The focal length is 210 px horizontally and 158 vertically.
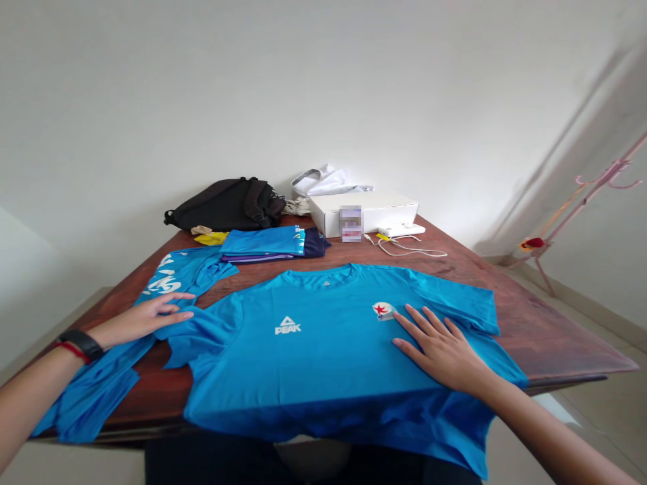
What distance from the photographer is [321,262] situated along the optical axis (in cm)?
59.8

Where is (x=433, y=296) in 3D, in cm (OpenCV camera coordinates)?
(24.3, 15.7, 47.2)

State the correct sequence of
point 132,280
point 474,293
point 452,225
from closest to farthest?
1. point 474,293
2. point 132,280
3. point 452,225

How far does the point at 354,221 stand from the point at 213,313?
0.50 m

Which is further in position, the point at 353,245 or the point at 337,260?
the point at 353,245

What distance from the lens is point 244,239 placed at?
2.032 ft

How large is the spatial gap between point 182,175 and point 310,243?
0.89m

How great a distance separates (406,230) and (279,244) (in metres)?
0.43

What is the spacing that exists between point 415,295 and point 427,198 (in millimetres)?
963

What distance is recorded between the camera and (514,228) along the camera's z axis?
4.573ft

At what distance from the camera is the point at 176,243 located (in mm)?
738

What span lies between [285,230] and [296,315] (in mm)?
368

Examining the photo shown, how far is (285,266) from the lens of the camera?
0.58 metres

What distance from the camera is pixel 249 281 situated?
0.54 metres

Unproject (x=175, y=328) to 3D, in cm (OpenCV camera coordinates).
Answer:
(-27.8, 21.2, 38.6)

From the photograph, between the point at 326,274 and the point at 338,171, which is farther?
the point at 338,171

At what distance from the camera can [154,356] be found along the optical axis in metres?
0.37

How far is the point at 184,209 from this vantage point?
2.488 feet

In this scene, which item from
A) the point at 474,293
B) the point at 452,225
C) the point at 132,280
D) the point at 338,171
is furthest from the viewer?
the point at 452,225

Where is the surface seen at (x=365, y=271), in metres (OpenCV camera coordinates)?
(0.110, 0.101, 0.556)

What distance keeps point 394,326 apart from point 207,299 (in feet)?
1.37

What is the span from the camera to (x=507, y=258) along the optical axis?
1.70 metres

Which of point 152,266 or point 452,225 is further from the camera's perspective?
point 452,225
